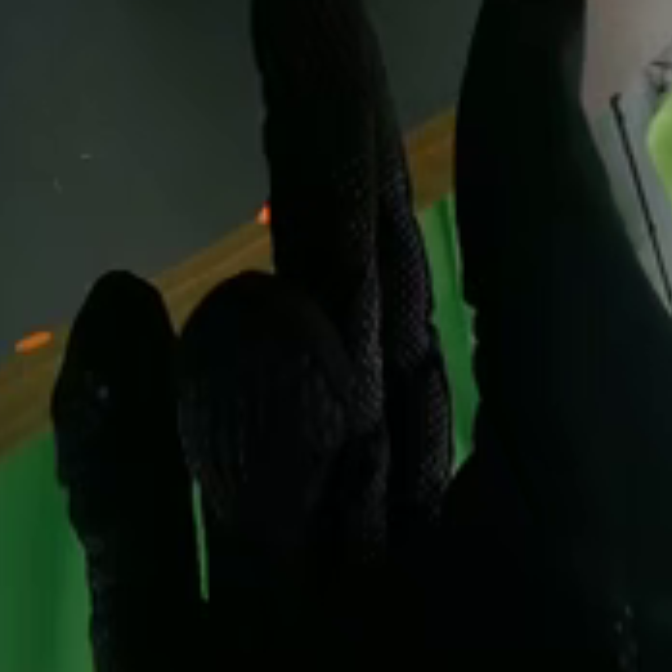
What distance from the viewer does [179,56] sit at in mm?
156

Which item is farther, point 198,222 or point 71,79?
point 198,222

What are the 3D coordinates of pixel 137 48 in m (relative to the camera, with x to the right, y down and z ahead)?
(-0.068, -0.056, 0.145)

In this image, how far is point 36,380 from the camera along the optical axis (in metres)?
0.278

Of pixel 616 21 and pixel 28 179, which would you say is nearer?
pixel 28 179

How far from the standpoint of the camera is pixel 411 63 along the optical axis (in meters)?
0.234

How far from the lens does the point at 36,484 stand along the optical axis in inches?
14.57

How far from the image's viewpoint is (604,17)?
1.020ft

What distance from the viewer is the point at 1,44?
121 mm

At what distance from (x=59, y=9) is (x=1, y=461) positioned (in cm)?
33.0

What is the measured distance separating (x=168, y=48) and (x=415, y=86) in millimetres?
149

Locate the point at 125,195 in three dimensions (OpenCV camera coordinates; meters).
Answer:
(-0.097, -0.036, 0.194)

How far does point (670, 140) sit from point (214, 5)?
3019 millimetres

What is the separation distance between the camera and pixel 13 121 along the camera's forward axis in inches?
5.49

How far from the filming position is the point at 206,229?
25.0 cm

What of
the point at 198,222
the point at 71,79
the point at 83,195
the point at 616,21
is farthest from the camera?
the point at 616,21

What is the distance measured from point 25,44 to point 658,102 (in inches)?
125.42

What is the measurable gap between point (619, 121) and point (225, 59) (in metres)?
2.982

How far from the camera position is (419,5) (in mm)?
204

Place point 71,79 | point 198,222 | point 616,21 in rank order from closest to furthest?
1. point 71,79
2. point 198,222
3. point 616,21

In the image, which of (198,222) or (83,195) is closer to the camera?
(83,195)

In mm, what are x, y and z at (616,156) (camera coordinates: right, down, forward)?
(1619, -587, 2638)

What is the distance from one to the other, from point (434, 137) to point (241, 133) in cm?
15.7
